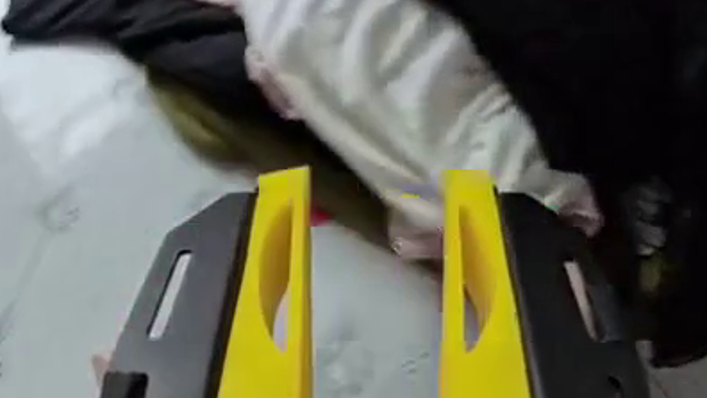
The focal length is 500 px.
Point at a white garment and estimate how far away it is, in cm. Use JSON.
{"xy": [382, 77], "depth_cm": 30.6}
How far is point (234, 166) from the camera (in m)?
0.385
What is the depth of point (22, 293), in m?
0.325
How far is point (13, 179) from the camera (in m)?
0.369
